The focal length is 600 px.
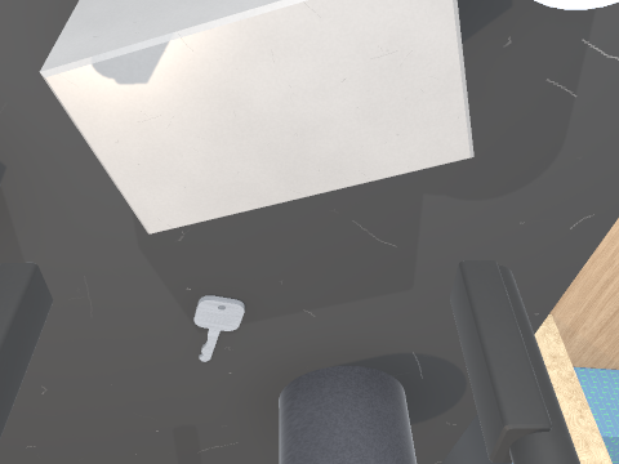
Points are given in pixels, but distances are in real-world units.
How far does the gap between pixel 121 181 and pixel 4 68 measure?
0.253ft

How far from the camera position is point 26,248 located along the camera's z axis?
27.5 cm

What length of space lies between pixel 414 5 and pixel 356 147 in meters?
0.043

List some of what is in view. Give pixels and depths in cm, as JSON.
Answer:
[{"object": "key", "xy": [217, 320], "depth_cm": 31.3}, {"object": "block", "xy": [259, 98], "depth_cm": 15.8}]

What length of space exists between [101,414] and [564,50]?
1.099 ft

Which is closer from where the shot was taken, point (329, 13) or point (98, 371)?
point (329, 13)

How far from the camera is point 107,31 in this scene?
0.157 metres

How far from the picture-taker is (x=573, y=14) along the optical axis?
0.205 metres

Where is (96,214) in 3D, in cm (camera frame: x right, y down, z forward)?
(-9.4, -0.8, 26.2)

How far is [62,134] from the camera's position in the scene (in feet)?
0.761

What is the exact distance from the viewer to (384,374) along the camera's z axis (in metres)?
0.359

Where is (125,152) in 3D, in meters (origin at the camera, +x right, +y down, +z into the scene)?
(-0.052, -0.022, 0.168)

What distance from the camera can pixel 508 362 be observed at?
0.341ft

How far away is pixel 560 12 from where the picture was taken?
0.671ft

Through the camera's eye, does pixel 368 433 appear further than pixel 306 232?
Yes

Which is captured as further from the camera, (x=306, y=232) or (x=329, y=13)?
(x=306, y=232)

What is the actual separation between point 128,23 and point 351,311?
20.0 cm

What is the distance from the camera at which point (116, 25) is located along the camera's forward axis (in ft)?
0.521
